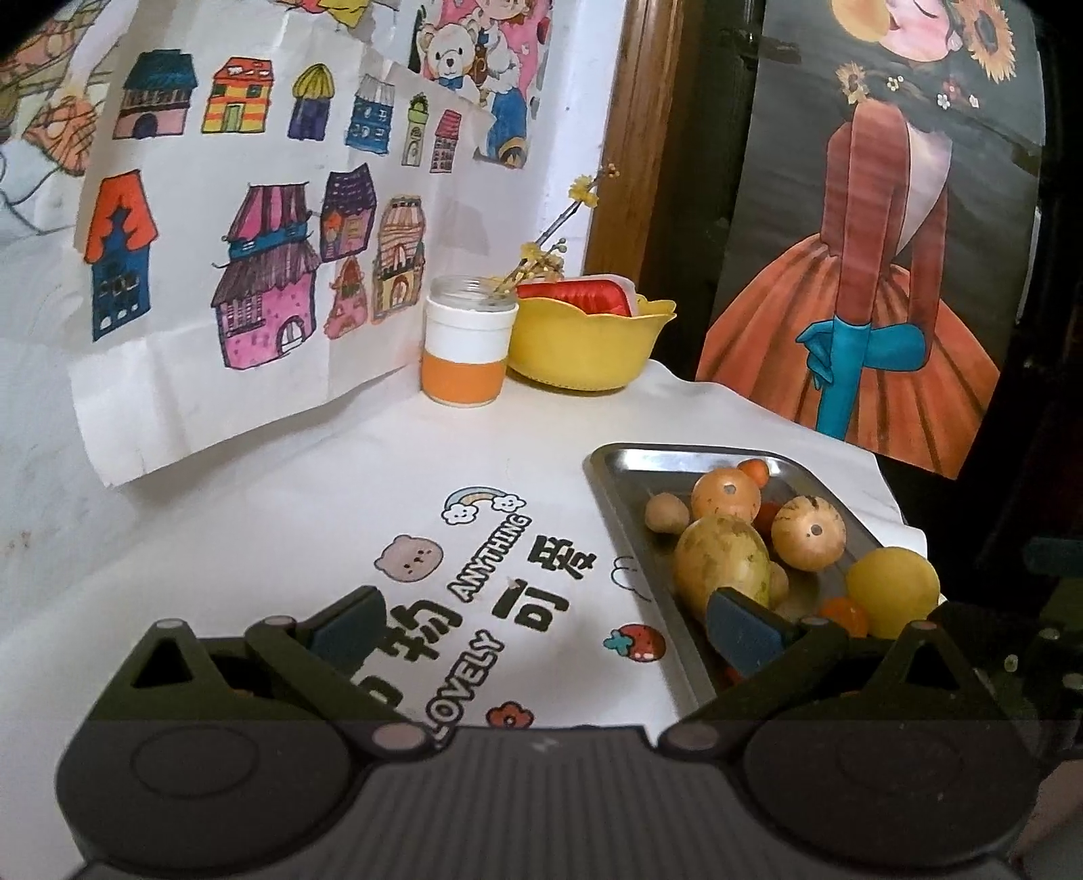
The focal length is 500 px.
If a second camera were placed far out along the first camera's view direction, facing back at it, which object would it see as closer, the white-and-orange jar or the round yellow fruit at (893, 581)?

the white-and-orange jar

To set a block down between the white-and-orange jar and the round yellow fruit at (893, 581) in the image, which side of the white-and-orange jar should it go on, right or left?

right

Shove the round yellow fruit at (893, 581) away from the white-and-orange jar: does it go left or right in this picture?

right

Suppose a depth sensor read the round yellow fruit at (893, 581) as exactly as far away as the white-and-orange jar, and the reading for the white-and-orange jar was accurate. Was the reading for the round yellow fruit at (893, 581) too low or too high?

too high

